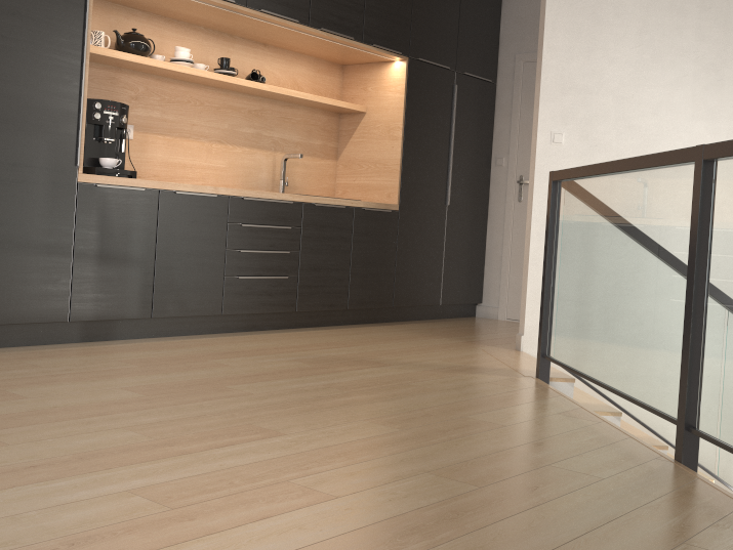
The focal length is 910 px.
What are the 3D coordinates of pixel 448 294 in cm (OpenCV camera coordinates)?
(63, 15, 704)

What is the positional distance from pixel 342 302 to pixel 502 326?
4.65ft

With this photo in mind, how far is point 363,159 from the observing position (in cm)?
664

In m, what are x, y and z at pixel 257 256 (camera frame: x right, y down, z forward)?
(-0.65, -0.11, 5.42)

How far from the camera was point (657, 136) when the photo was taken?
541 cm

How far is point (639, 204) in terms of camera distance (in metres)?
3.37

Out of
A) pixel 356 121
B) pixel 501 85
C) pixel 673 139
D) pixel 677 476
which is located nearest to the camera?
pixel 677 476

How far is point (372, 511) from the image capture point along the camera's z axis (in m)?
2.19

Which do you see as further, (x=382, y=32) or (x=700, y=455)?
(x=382, y=32)

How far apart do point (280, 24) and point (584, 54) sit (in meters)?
1.83

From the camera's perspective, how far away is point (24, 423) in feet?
9.25

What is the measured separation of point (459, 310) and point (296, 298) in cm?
195

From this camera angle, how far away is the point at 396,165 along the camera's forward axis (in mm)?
6449

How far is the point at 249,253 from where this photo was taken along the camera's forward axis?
5.36 m

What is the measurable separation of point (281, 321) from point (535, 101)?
2051 mm

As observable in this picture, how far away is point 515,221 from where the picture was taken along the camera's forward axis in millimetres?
7240

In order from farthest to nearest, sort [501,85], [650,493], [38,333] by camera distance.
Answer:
1. [501,85]
2. [38,333]
3. [650,493]

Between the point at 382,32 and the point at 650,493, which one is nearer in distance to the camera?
the point at 650,493

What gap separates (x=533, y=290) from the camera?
5387 millimetres

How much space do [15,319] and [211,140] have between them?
2.02 m

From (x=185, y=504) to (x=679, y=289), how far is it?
176 cm

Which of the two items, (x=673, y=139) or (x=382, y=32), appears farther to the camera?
(x=382, y=32)

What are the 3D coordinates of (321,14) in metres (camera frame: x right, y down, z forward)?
(-0.28, -1.64, 5.67)
